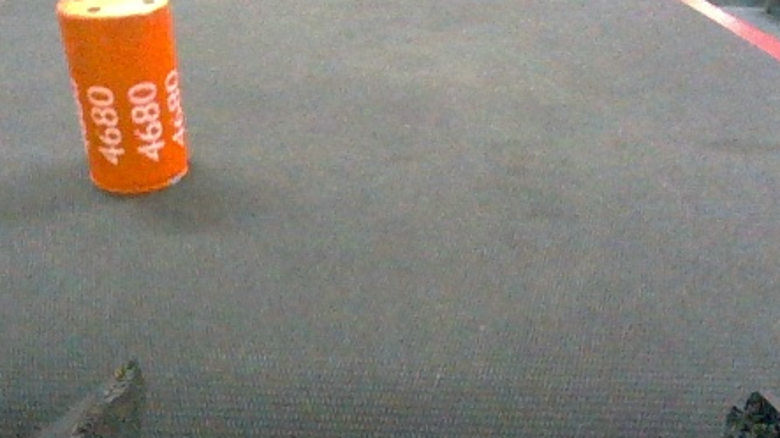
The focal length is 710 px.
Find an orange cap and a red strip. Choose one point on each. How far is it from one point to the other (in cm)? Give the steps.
Orange cap: at (127, 88), depth ~ 29.8 cm
Red strip: at (777, 43), depth ~ 55.6 cm
Gap in the image plane ~ 44.3 cm
Depth gap = 55.6 - 29.8 = 25.8 cm
Straight-line distance = sqrt(gap in the image plane**2 + depth gap**2) = sqrt(44.3**2 + 25.8**2) = 51.3 cm
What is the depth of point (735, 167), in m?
0.357
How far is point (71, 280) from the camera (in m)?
0.264
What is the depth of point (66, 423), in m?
0.088
